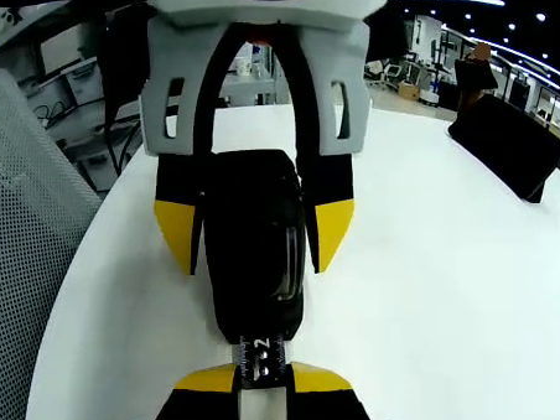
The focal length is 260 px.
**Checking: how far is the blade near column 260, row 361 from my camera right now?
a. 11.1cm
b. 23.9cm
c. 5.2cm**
a.

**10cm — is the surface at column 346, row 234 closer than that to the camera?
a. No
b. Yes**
a.

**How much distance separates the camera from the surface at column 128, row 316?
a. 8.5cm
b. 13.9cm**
b.

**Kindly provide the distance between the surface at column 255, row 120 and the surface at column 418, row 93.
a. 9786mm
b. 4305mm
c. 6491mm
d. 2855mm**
b.

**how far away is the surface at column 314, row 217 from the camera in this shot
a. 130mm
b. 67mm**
a.

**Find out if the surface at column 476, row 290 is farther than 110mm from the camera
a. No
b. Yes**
b.

